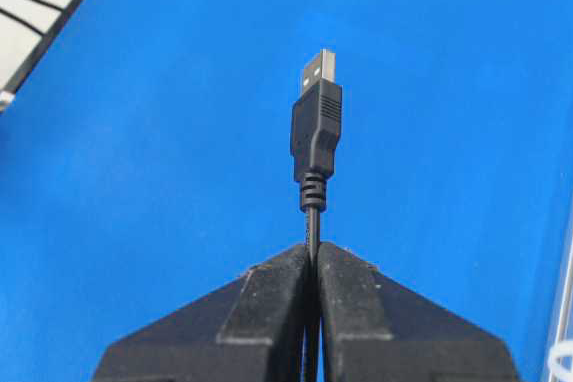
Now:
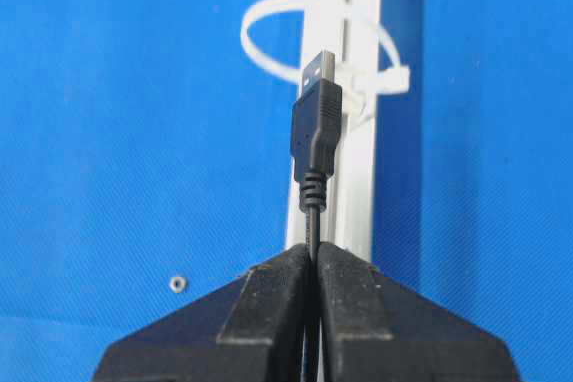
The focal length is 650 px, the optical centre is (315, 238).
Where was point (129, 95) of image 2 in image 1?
hidden
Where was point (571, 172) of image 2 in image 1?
out of view
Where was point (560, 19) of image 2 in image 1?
out of view
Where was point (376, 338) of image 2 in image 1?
on the gripper
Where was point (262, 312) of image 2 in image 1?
on the gripper
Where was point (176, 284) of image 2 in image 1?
out of view
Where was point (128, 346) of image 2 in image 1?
on the gripper
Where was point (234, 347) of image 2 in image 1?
on the gripper
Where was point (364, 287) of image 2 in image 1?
on the gripper
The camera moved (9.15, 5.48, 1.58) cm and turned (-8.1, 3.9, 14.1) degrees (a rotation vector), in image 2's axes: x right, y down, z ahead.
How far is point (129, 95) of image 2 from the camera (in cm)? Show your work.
Match in image 1: hidden, so can't triangulate
Depth by eye ≈ 26.4 cm
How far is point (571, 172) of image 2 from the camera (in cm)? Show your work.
Match in image 1: out of view, so can't triangulate
Depth by eye ≈ 26.5 cm
